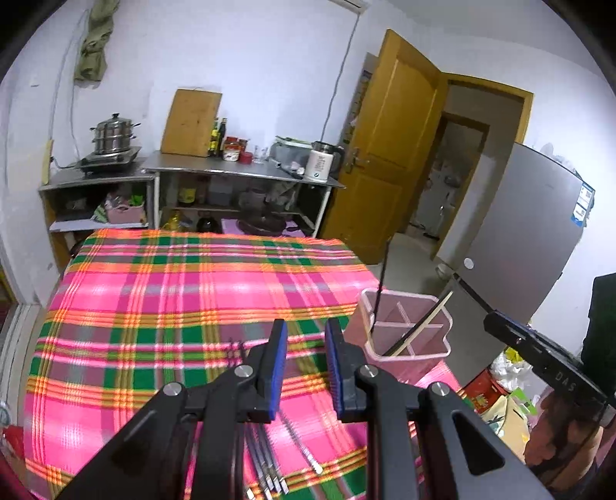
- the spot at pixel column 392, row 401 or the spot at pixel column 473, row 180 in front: spot at pixel column 392, row 401
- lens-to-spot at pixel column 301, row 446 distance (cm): 23.1
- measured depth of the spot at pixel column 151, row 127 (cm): 107.6
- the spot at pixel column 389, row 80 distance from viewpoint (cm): 115.0
